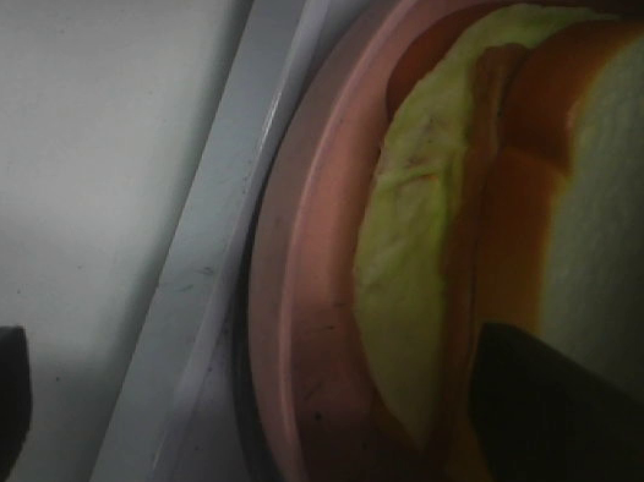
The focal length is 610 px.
How far in the gripper's pointing direction does the pink plate near (x=348, y=476) lie beyond the fingertips? A rough figure will do. 0.05 m
In the wrist camera image, does the gripper need to move up or down to point straight at the pink plate near (x=348, y=476)? down
quick check: the pink plate near (x=348, y=476) left or right of the tool tip right
